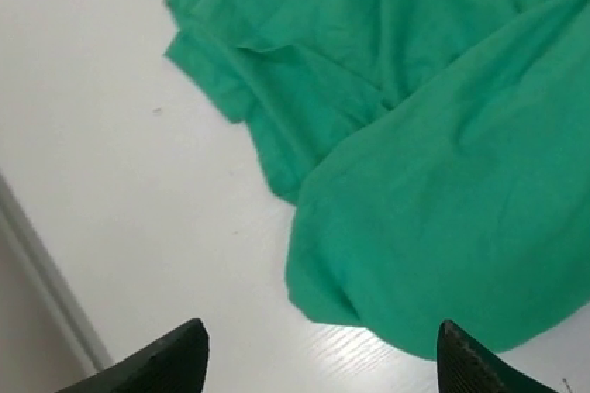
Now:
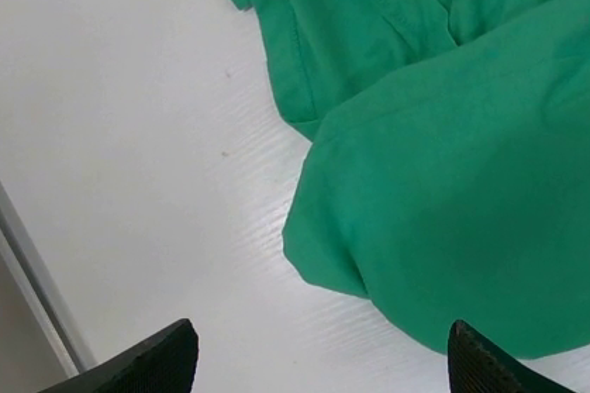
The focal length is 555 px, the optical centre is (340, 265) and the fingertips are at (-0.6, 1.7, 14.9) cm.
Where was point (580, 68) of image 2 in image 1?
[482, 107]
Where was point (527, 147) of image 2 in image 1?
[452, 172]
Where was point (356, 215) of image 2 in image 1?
[341, 257]
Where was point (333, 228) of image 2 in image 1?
[325, 271]
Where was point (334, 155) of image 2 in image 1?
[314, 212]
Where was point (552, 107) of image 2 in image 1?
[465, 139]
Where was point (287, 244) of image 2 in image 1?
[290, 290]
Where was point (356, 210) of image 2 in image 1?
[340, 253]
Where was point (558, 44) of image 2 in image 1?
[457, 91]
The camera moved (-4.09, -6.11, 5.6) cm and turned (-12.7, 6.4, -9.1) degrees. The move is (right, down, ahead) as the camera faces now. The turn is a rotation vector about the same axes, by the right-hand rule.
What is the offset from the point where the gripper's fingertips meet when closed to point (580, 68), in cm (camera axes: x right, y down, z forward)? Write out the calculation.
In image 1: (482, 107)
Lens distortion: small
Corrected for the turn = (482, 107) rotated by (12.7, -6.4, 9.1) degrees = (462, -9)
Shift in x = 462 - 580 = -118 px
Pixels from centre = 462 - 340 = 122 px
Depth = (focal length * move right - pixels from centre * move ahead) / shift = (555 * (-4.09) - 122 * 5.6) / (-118) = (-2269.95 - 683.2) / (-118) = -2953.15 / (-118) = 25.0 cm
Right of the camera: about 10.9 cm
Down from the camera: about -9.0 cm
Offset = (right, down, depth) - fingertips = (10.9, -9.0, 25.0) - (-0.6, 1.7, 14.9) = (11.5, -10.7, 10.1) cm
Would the fingertips close on that exact spot? no
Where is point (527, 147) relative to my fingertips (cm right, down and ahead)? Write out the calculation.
In image 1: (452, 172)
Lens distortion: small
Corrected for the turn = (452, 172) rotated by (12.7, -6.4, 9.1) degrees = (417, 57)
Shift in x = 417 - 527 = -110 px
Pixels from centre = 417 - 340 = 77 px
Depth = (focal length * move right - pixels from centre * move ahead) / shift = (555 * (-4.09) - 77 * 5.6) / (-110) = (-2269.95 - 431.2) / (-110) = -2701.15 / (-110) = 24.6 cm
Right of the camera = (x - centre x) * depth / focal length = (527 - 340) * 24.6 / 555 = 8.3 cm
Down from the camera = (y - centre y) * depth / focal length = (147 - 265) * 24.6 / 555 = -5.2 cm
Offset = (right, down, depth) - fingertips = (8.3, -5.2, 24.6) - (-0.6, 1.7, 14.9) = (8.9, -6.9, 9.7) cm
Would the fingertips close on that exact spot? no
